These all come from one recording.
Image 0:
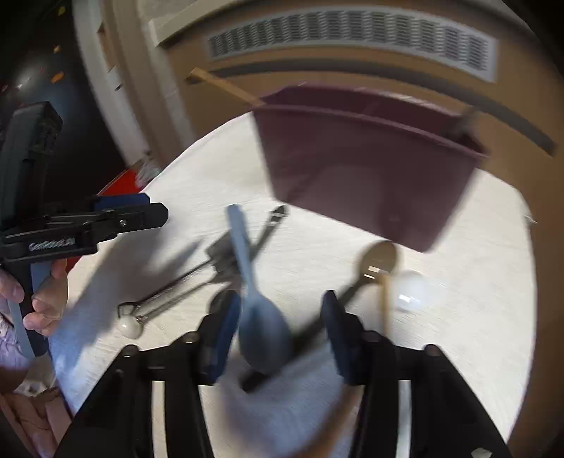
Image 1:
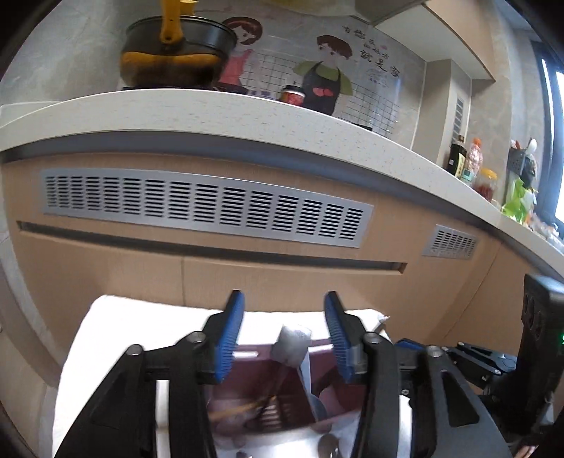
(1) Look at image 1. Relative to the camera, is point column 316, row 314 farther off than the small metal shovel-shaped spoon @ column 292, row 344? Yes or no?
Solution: yes
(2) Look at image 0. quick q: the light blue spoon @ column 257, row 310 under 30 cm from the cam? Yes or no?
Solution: yes
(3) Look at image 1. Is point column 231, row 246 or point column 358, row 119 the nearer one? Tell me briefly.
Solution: Point column 231, row 246, by the look of it.
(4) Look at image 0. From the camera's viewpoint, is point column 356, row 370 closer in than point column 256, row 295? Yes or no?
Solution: yes
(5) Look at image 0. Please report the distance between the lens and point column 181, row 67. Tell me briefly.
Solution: It's about 44.3 cm away.
